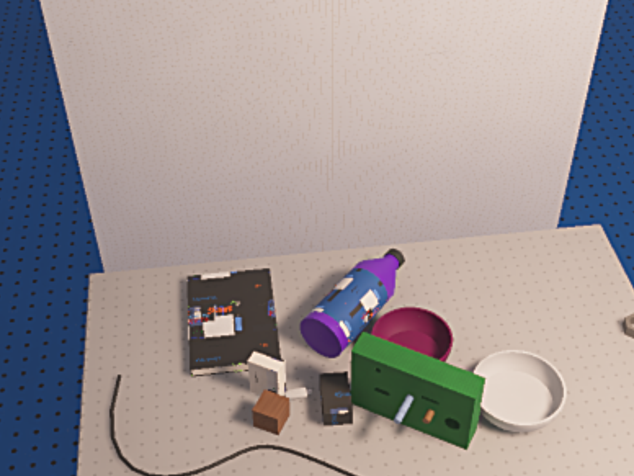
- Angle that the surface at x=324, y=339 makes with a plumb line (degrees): 0°
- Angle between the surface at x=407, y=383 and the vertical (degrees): 1°
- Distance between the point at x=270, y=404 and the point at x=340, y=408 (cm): 9 cm
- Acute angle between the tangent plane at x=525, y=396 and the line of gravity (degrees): 90°
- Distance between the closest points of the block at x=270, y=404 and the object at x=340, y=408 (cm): 4 cm
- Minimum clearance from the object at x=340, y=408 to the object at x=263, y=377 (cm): 4 cm
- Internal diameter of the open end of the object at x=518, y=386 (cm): 12 cm
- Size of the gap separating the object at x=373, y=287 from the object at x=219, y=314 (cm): 3 cm
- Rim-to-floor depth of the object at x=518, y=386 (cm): 3 cm
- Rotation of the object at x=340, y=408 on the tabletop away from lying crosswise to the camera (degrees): 85°
